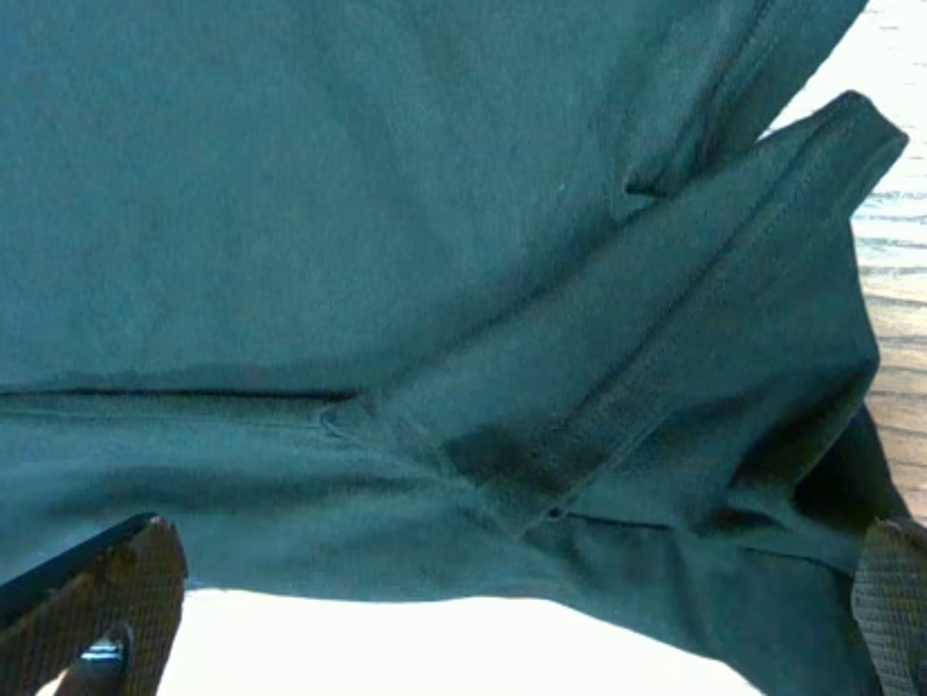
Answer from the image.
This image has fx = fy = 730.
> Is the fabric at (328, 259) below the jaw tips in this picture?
No.
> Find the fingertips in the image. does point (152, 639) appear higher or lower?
Point (152, 639) is lower in the image.
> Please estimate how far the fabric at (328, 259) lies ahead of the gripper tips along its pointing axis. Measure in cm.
Looks like 15.9 centimeters.
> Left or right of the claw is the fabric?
I'm going with left.
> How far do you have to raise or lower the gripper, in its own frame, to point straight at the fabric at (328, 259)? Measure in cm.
Shift 2.4 centimeters down.
